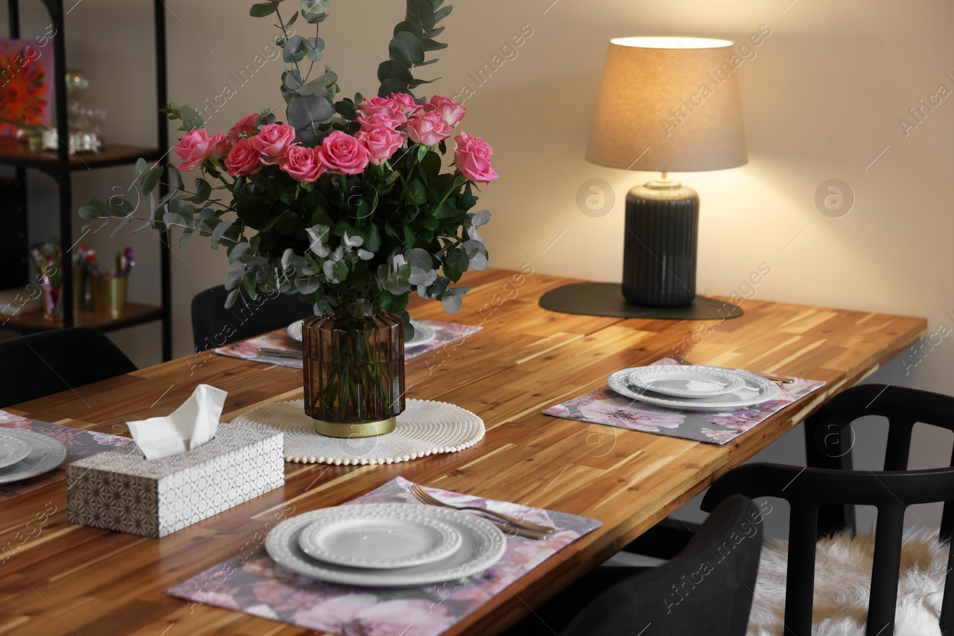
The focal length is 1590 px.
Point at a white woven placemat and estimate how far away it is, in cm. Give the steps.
Pixel: (377, 449)
Edges: (232, 422), (482, 434)
Size in pixels = sqrt((482 - 232)^2 + (434 - 422)^2) = 250 px
True size ≈ 33.4 cm
Depth = focal length * true size / size in pixels = 1590 * 33.4 / 250 = 212.4 cm
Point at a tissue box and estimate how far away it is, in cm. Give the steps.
Pixel: (174, 481)
Edges: (68, 505), (284, 459)
Size in pixels = sqrt((284 - 68)^2 + (505 - 459)^2) = 221 px
True size ≈ 25.3 cm
Depth = focal length * true size / size in pixels = 1590 * 25.3 / 221 = 182.0 cm
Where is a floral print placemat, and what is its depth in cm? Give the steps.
Pixel: (674, 419)
Edges: (544, 413), (824, 384)
Size in pixels = sqrt((824 - 544)^2 + (413 - 384)^2) = 281 px
True size ≈ 39.7 cm
Depth = focal length * true size / size in pixels = 1590 * 39.7 / 281 = 224.6 cm
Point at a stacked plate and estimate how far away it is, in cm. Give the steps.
Pixel: (386, 543)
Edges: (265, 543), (505, 543)
Size in pixels = 505 - 265 = 240 px
True size ≈ 26.2 cm
Depth = focal length * true size / size in pixels = 1590 * 26.2 / 240 = 173.6 cm
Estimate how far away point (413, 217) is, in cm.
200.7
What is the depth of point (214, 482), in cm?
185.5
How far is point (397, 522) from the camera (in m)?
1.784
